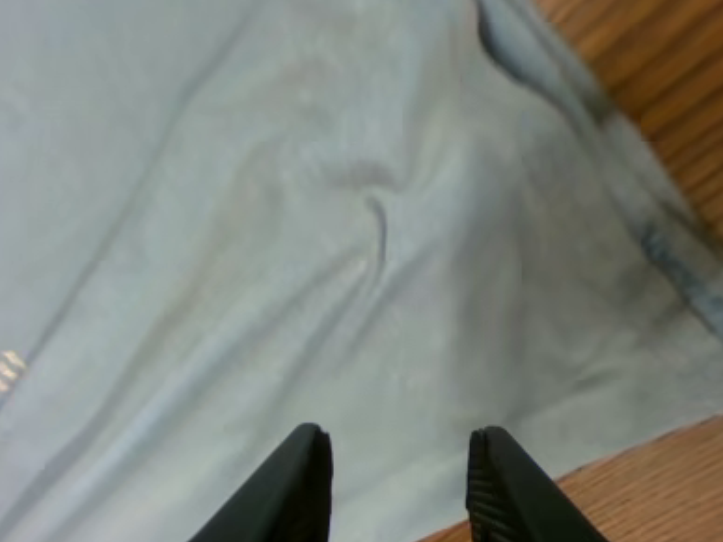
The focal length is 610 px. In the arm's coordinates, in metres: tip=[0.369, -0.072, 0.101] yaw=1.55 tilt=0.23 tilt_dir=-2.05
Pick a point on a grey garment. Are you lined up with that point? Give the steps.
Grey garment: at (213, 213)
Where the gripper would land: (468, 239)
Offset right in the image ~ -0.090 m
Offset up in the image ~ 0.002 m
Image right, in the arm's axes = (cos(yaw), sin(yaw)) = (cos(1.55), sin(1.55)) = (0.021, 1.000)
Image up, in the arm's axes = (-sin(yaw), cos(yaw)) = (-1.000, 0.021)
Move = offset right * image right + offset up * image up = -0.090 * (0.021, 1.000) + 0.002 * (-1.000, 0.021) = (-0.004, -0.090) m
Goal = tip + move = (0.369, -0.072) + (-0.004, -0.090) = (0.365, -0.162) m
Distance to move = sqrt((-0.004)**2 + (-0.090)**2) = 0.090 m
Lined up (within 0.02 m)? 0.090 >= 0.02, so no
